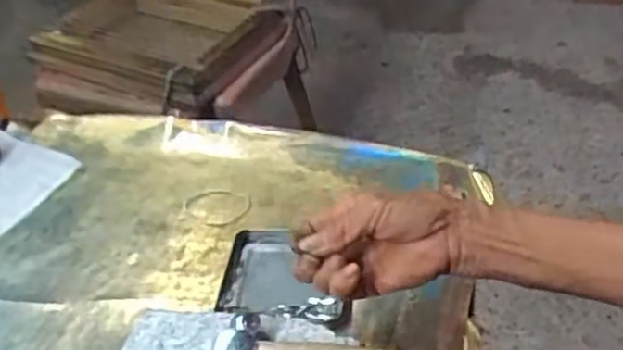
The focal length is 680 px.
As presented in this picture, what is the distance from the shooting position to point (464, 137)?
5.378ft

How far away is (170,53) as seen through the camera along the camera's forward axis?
1438 millimetres

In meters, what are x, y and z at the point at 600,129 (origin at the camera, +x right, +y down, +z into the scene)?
(0.690, -0.111, 1.555)

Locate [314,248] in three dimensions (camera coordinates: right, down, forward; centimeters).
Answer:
(0.4, 4.9, 45.5)

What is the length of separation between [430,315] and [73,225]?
344 mm

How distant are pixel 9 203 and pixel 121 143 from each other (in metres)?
0.121

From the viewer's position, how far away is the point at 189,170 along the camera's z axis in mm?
706

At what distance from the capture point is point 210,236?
2.039 ft

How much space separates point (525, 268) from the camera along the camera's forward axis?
16.76 inches

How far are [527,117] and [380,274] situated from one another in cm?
132.4

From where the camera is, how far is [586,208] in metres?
1.365

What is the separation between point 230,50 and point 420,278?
2.807ft

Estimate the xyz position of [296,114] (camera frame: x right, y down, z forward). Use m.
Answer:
(-0.026, -0.132, 1.564)

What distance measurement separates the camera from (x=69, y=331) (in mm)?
553

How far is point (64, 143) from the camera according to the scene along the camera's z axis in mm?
789

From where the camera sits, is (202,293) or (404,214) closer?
(404,214)

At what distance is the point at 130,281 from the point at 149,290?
0.077 feet

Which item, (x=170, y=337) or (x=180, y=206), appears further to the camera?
(x=180, y=206)

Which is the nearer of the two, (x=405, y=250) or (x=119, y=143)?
(x=405, y=250)

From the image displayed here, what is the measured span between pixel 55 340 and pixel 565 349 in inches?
32.75

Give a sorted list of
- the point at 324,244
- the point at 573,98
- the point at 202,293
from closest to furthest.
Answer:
1. the point at 324,244
2. the point at 202,293
3. the point at 573,98

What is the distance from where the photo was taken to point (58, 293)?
594 millimetres

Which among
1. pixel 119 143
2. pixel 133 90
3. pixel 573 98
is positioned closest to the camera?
pixel 119 143
